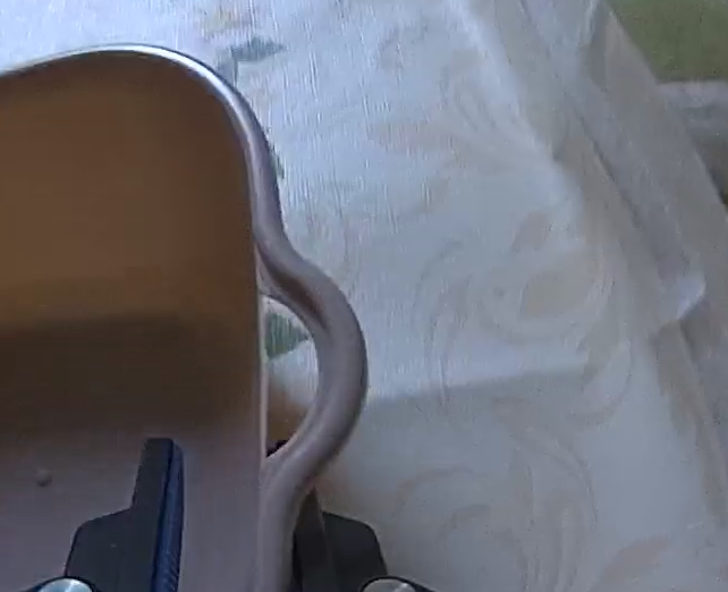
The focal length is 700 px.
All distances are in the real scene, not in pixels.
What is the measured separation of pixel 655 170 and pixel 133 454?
125mm

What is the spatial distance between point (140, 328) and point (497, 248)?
0.086 meters

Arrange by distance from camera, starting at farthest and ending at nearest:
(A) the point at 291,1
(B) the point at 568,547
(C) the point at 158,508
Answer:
(A) the point at 291,1 → (B) the point at 568,547 → (C) the point at 158,508

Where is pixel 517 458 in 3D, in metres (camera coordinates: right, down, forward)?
(0.033, 0.034, 0.141)

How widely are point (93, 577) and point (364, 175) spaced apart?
12.5 cm

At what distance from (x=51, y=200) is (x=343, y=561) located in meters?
0.105

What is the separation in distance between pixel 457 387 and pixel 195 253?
2.60 inches

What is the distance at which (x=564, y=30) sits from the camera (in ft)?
0.475

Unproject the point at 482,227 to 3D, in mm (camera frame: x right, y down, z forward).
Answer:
(29, -16, 166)

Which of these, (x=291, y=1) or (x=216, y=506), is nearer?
(x=216, y=506)

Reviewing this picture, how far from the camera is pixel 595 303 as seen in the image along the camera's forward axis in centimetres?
15.3

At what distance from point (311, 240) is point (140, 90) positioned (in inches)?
2.44

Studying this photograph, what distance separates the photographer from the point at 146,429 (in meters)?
0.148

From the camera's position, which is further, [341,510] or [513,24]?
[513,24]

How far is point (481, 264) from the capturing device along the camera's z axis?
0.162m

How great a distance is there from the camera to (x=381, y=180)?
0.578 feet

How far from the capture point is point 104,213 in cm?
14.8

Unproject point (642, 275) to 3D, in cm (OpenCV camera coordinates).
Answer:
(6.1, -0.4, 14.3)

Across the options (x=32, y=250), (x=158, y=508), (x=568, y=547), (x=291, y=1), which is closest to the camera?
(x=158, y=508)

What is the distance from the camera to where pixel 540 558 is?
13.2 centimetres

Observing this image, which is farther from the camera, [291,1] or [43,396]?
[291,1]

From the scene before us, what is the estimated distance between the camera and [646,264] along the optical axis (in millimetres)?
139

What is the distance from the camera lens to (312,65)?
0.197 m
